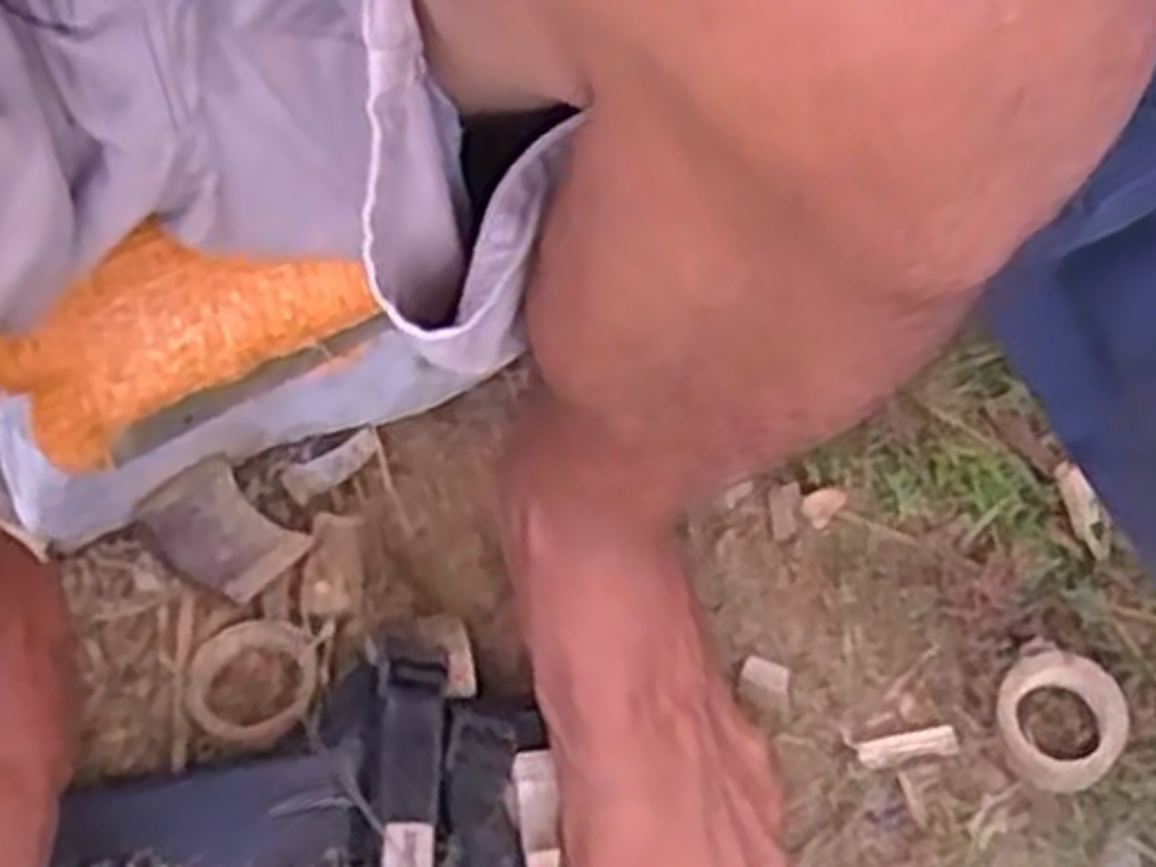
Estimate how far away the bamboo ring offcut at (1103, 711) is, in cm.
66.5
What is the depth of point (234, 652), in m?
0.636
